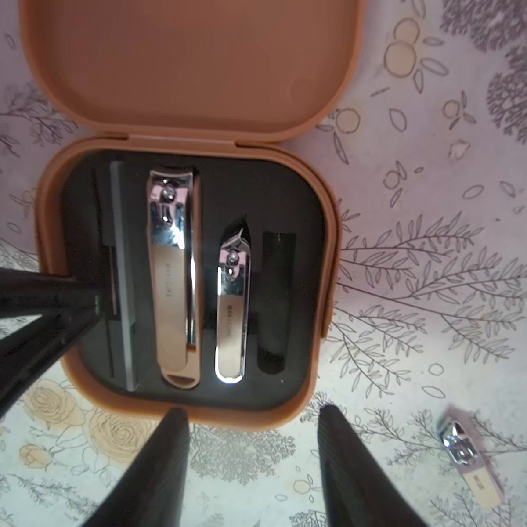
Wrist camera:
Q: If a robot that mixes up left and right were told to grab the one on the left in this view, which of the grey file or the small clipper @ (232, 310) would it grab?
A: the small clipper
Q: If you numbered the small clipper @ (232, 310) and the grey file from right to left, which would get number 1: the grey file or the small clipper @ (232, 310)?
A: the small clipper
